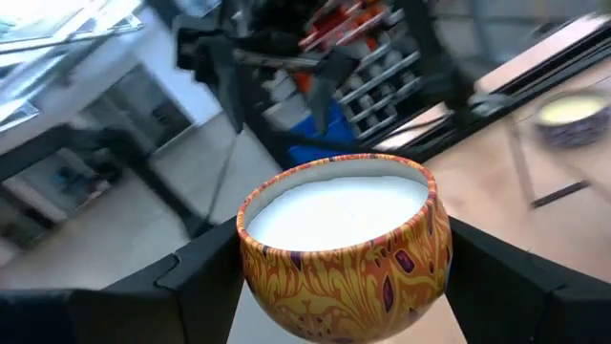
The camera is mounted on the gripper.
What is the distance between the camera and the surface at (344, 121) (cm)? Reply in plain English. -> The surface at (344, 121) lies at roughly 233.3 centimeters from the camera.
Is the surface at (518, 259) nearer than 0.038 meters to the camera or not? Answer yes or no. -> no
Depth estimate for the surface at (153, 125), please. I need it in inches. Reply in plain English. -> The surface at (153, 125) appears at a camera distance of 200.6 inches.
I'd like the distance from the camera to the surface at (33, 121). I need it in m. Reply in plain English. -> Relative to the camera, the surface at (33, 121) sits at a depth of 4.578 meters.
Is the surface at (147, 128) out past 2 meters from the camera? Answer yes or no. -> yes
